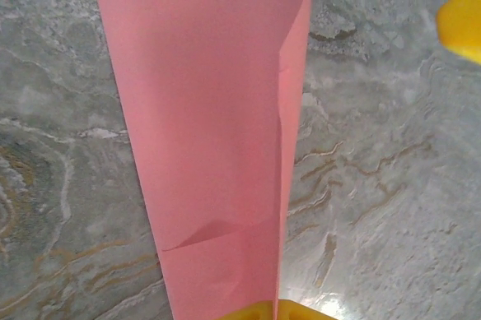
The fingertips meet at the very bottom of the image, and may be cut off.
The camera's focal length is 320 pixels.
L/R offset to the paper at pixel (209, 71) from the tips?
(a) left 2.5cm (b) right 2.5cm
(a)
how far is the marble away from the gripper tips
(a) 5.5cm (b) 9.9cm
(b)
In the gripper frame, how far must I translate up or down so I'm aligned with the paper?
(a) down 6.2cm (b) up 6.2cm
(b)
